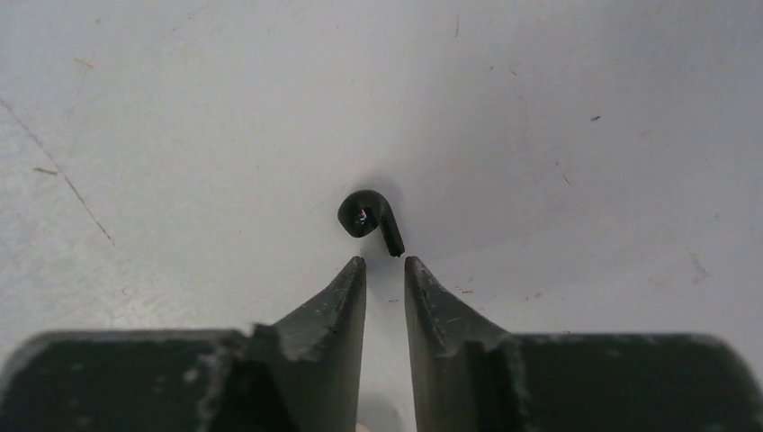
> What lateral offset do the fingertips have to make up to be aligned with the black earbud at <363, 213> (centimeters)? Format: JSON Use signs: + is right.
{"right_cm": -0.7}
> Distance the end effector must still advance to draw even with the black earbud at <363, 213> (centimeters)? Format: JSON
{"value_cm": 0.6}
